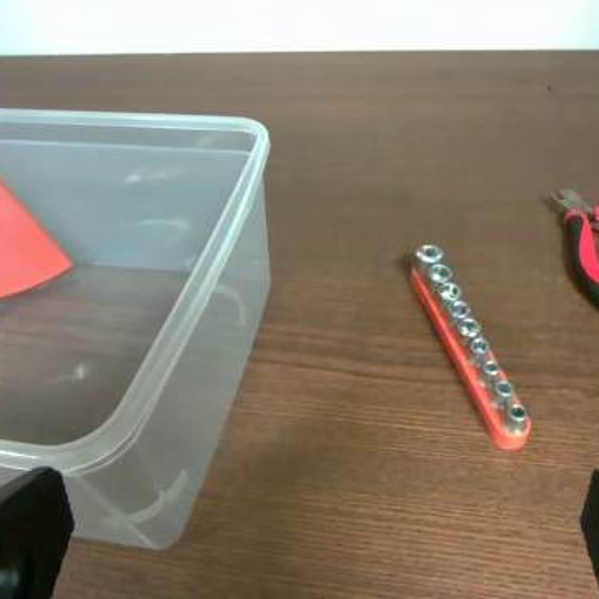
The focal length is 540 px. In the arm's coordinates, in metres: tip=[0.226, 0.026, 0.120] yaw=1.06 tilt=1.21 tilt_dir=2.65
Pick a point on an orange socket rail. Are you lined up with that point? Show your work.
Orange socket rail: pixel (508, 440)
Where the gripper would land if lowered vertically: below the image
Gap right in the image: about 0.076 m
Gap up in the image: about 0.083 m
Image right, in the arm's axes = (cos(yaw), sin(yaw)) = (cos(1.06), sin(1.06)) = (0.489, 0.872)
Image up, in the arm's axes = (-sin(yaw), cos(yaw)) = (-0.872, 0.489)
Move = gap right * image right + gap up * image up = 0.076 * (0.489, 0.872) + 0.083 * (-0.872, 0.489) = (-0.035, 0.107) m
Target = tip + move = (0.226, 0.026) + (-0.035, 0.107) = (0.191, 0.133) m
Length of the move = sqrt((-0.035)^2 + 0.107^2) = 0.113 m
Lined up (within 0.02 m)? 0.113 >= 0.02, so no
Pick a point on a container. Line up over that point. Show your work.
Container: pixel (70, 376)
Where the gripper would land if lowered vertically: below the image
Gap right in the image: about -0.141 m
Gap up in the image: about 0.129 m
Image right, in the arm's axes = (cos(yaw), sin(yaw)) = (cos(1.06), sin(1.06)) = (0.489, 0.872)
Image up, in the arm's axes = (-sin(yaw), cos(yaw)) = (-0.872, 0.489)
Move = gap right * image right + gap up * image up = -0.141 * (0.489, 0.872) + 0.129 * (-0.872, 0.489) = (-0.181, -0.060) m
Target = tip + move = (0.226, 0.026) + (-0.181, -0.060) = (0.045, -0.034) m
Length of the move = sqrt((-0.181)^2 + (-0.060)^2) = 0.191 m
Already lined up (within 0.02 m)? 0.191 >= 0.02, so no
